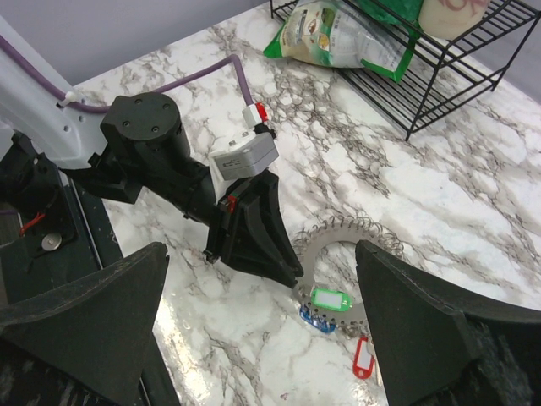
1. From the fingertips, how far forward (along the gripper axis) is the soap bottle (centimeters)? Number only.
36.7
2. How far across, left or right, is the soap bottle from the jaws (centimeters)? Number only. Use signs: + is right.
+22.7
